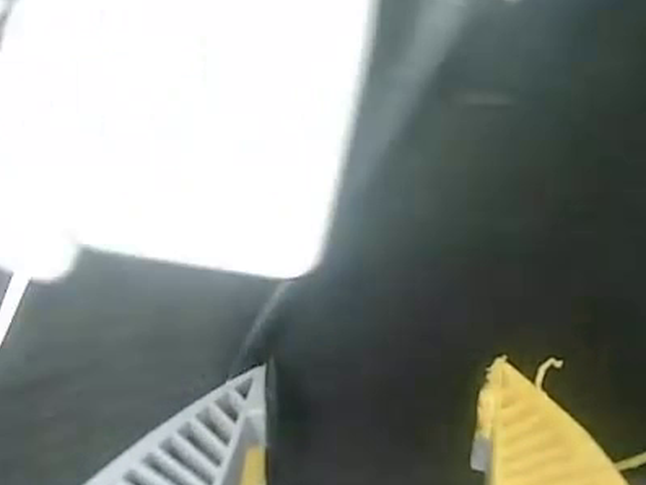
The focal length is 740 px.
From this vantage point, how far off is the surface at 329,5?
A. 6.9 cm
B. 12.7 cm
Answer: B. 12.7 cm
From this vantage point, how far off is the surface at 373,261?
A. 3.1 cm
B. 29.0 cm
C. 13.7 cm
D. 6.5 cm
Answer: C. 13.7 cm
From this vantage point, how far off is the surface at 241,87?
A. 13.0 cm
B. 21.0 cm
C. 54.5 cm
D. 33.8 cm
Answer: A. 13.0 cm
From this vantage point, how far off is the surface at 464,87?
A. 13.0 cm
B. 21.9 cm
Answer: A. 13.0 cm
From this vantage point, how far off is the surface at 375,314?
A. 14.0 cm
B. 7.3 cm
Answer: A. 14.0 cm
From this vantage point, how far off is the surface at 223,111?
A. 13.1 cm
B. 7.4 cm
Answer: A. 13.1 cm
